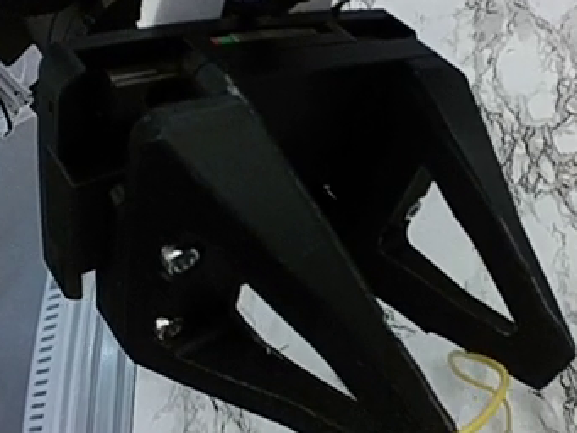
Which is more close to camera, the surface at (425, 296) or the surface at (117, 239)?
surface at (117, 239)
Find the distance between the surface at (134, 186) and the camera. Give it in inches. No need to be exact. Leave out the unit.
4
In this picture, how far from the camera is the surface at (366, 249)? Give it in inches. No need to be exact. Leave out the unit.
6
